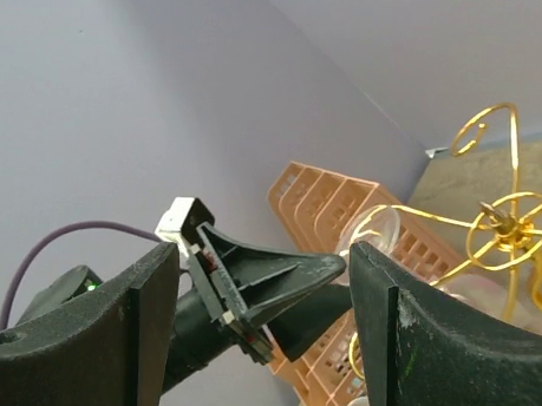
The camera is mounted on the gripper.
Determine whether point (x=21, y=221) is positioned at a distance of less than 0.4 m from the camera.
no
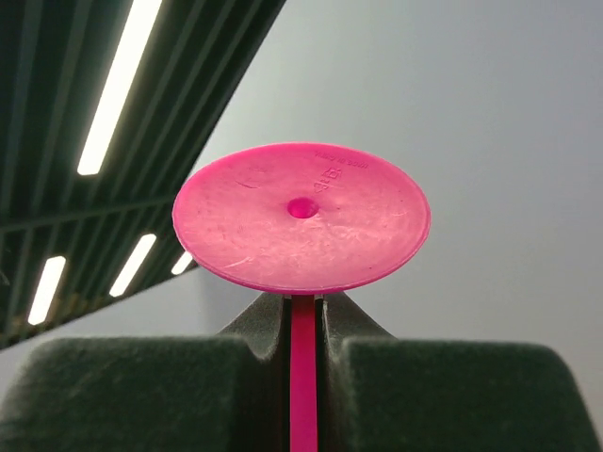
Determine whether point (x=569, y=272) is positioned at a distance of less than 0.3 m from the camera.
no
